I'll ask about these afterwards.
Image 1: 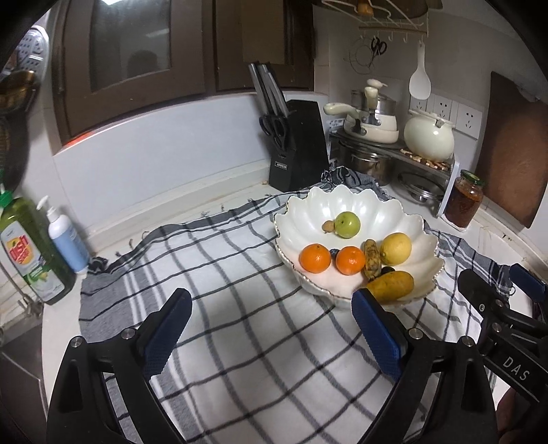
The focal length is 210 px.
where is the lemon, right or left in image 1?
right
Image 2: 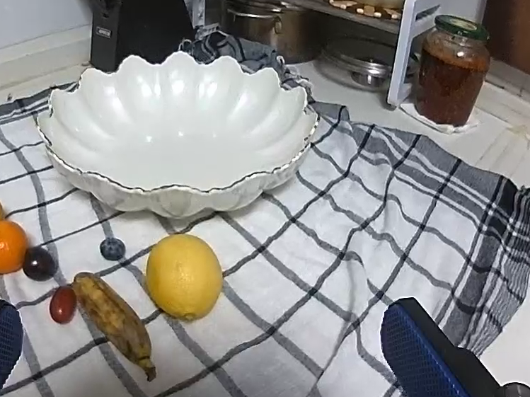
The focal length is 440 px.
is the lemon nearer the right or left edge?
left
